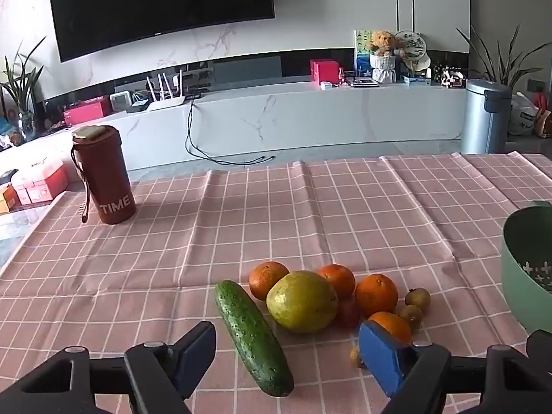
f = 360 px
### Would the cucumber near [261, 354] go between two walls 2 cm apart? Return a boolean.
false

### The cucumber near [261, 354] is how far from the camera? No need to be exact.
~30 cm

